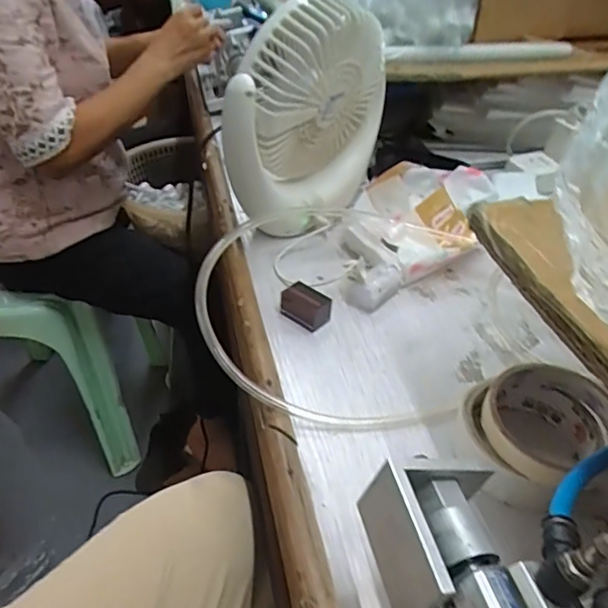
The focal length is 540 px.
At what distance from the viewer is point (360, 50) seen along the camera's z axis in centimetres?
47.6

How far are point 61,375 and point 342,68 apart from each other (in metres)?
1.232

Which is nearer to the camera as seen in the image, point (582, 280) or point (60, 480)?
point (582, 280)

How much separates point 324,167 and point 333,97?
99mm

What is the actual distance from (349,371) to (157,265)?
1.628 feet

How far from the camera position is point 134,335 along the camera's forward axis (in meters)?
1.270

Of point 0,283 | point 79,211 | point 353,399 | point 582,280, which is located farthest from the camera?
point 0,283

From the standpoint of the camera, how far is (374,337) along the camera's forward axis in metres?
0.447

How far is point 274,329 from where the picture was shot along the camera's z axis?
0.445 meters

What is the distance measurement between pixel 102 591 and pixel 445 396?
0.874 feet

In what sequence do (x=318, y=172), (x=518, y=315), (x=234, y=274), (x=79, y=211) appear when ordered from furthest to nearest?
(x=79, y=211) > (x=318, y=172) > (x=234, y=274) > (x=518, y=315)

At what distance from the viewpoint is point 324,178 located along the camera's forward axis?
578mm

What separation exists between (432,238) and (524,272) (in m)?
0.234

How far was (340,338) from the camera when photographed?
445 mm

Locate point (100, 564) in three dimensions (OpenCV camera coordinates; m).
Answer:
(-0.137, 0.174, 0.361)

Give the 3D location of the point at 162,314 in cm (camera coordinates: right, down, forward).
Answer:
(-23.1, 1.7, 88.1)

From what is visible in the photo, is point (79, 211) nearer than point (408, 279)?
No

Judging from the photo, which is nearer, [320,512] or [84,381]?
[320,512]

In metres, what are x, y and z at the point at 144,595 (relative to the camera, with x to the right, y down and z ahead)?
(-0.102, 0.186, 0.345)

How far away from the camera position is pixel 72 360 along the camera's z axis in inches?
38.31

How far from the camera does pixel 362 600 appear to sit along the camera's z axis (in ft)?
0.950

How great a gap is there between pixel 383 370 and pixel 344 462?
0.090m

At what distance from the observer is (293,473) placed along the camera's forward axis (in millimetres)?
335
